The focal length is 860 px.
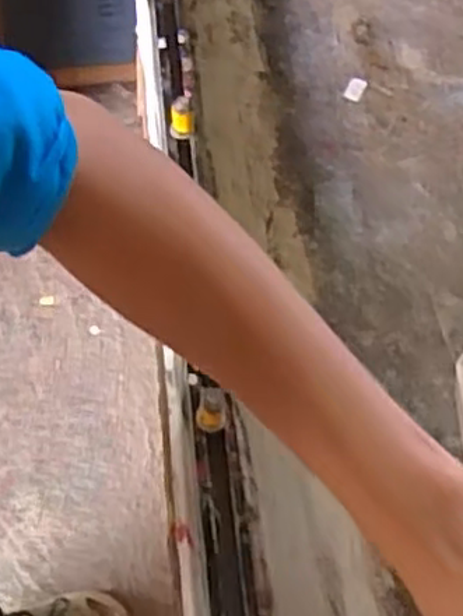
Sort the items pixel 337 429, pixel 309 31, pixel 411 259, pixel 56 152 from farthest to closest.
pixel 309 31 > pixel 411 259 > pixel 337 429 > pixel 56 152

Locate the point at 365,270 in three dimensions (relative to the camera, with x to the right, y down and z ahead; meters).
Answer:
(0.090, -0.028, 0.606)

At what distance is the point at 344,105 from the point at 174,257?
376mm

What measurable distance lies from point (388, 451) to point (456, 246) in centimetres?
29.7

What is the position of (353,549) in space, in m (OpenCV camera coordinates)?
(0.065, 0.130, 0.520)

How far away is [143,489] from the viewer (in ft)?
4.317

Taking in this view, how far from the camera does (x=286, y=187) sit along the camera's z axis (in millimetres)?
633

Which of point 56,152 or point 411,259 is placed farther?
point 411,259

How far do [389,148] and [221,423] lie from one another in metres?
0.266

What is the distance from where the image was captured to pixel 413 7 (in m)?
0.722

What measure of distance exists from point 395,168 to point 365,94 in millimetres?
73

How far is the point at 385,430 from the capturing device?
1.154ft

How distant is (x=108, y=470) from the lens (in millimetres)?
1323

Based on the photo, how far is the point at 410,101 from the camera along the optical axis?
26.59 inches

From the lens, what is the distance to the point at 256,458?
0.544 m

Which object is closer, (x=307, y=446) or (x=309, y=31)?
(x=307, y=446)

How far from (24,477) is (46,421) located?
8.7 centimetres

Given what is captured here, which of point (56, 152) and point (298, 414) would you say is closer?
point (56, 152)

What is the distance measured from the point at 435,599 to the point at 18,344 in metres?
1.117

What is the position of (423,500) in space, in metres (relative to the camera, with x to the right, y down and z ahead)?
(0.071, 0.070, 0.355)

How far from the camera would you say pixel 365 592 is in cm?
51.4

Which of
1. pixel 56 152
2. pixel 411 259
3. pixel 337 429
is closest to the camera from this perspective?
pixel 56 152

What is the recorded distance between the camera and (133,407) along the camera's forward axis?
136.1cm
